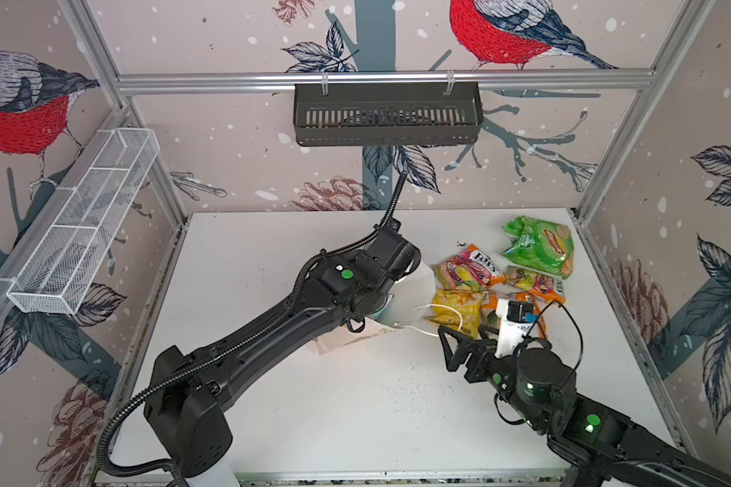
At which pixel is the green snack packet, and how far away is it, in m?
(546, 245), 1.043 m
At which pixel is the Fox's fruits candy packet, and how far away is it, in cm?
(473, 268), 106.2 cm
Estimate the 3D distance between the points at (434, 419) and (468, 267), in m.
0.39
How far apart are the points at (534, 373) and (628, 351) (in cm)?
56.0
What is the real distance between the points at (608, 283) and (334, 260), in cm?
89.9
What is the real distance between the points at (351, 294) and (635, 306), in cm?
86.0
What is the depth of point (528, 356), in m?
0.57
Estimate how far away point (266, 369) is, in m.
0.49
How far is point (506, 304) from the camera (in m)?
0.66
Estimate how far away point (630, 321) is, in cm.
105.6
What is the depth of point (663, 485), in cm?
49.5
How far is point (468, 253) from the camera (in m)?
1.11
